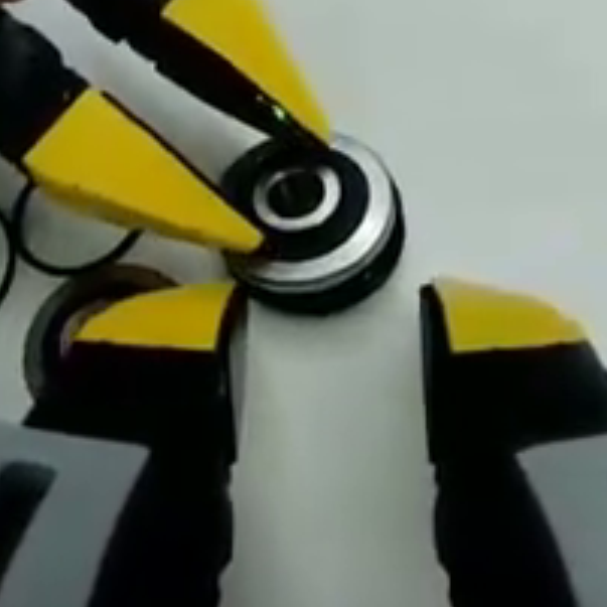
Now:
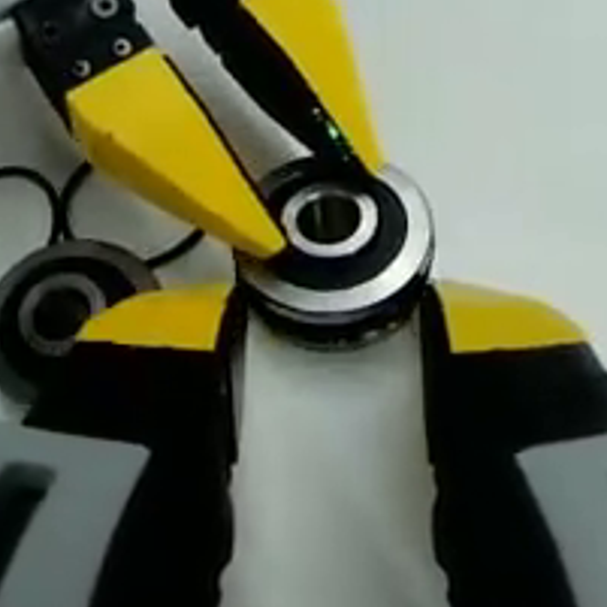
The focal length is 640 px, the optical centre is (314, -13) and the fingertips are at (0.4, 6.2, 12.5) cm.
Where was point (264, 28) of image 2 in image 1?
[191, 34]
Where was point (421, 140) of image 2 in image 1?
[368, 113]
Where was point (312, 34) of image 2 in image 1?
[238, 30]
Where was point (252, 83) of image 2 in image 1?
[191, 81]
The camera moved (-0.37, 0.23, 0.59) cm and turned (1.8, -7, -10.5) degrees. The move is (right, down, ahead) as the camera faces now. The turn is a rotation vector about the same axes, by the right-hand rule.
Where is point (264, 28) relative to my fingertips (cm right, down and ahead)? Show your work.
Match in image 1: (191, 34)
Lens distortion: too large to triangulate
Depth ≈ 13.3 cm
Right of the camera = (x - centre x) · depth / focal length = (264 - 314) · 13.3 / 640 = -1.0 cm
Down from the camera = (y - centre y) · depth / focal length = (28 - (-13)) · 13.3 / 640 = 0.9 cm
From the fingertips = (right, down, depth) - fingertips = (-1.0, 0.9, 13.3) - (0.4, 6.2, 12.5) = (-1.4, -5.3, 0.8) cm
Between the fingers? no
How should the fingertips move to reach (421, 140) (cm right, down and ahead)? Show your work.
Match in image 1: (368, 113)
Lens distortion: too large to triangulate
Depth ≈ 16.4 cm
Right of the camera = (x - centre x) · depth / focal length = (421 - 314) · 16.4 / 640 = 2.7 cm
Down from the camera = (y - centre y) · depth / focal length = (140 - (-13)) · 16.4 / 640 = 3.9 cm
From the fingertips = (right, down, depth) - fingertips = (2.7, 3.9, 16.4) - (0.4, 6.2, 12.5) = (2.3, -2.3, 3.9) cm
Between the fingers? no
